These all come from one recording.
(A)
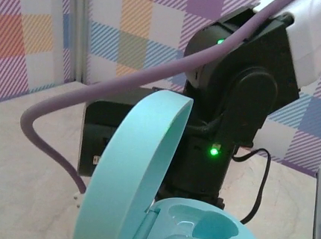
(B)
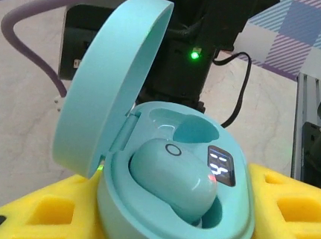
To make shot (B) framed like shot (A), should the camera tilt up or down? Up.
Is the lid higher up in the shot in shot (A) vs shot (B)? No.
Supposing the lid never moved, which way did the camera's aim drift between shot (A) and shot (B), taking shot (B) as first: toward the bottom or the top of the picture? The top.
